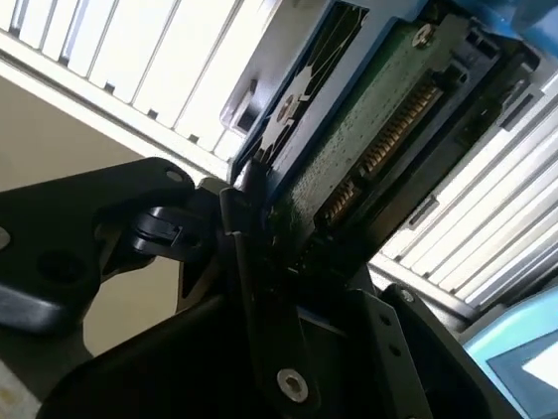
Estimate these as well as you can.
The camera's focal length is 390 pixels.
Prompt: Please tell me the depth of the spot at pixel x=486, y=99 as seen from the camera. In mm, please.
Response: The spot at pixel x=486, y=99 has a depth from the camera of 85 mm.

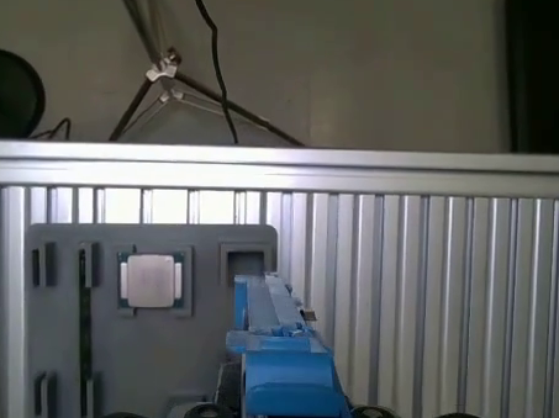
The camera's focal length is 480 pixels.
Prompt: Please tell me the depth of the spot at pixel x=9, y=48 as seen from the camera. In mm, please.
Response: The spot at pixel x=9, y=48 has a depth from the camera of 1190 mm.

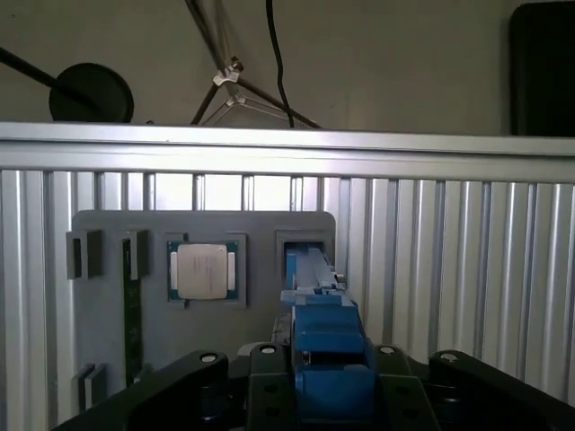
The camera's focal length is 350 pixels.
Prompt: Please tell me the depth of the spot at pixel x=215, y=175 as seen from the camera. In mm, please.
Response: The spot at pixel x=215, y=175 has a depth from the camera of 286 mm.

